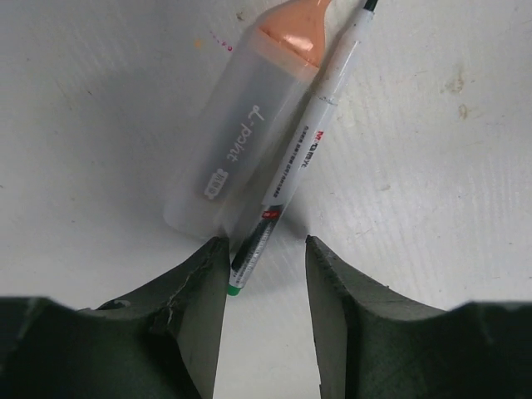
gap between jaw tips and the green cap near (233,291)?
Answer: Around 3.2cm to the green cap near (233,291).
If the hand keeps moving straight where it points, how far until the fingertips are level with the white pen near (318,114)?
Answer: Looks like 2.2cm.
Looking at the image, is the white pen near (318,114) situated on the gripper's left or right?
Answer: Right, I think.
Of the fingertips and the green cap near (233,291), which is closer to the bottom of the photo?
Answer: The green cap near (233,291) is closer to the bottom edge than the fingertips.
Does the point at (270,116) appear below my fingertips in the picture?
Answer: No.
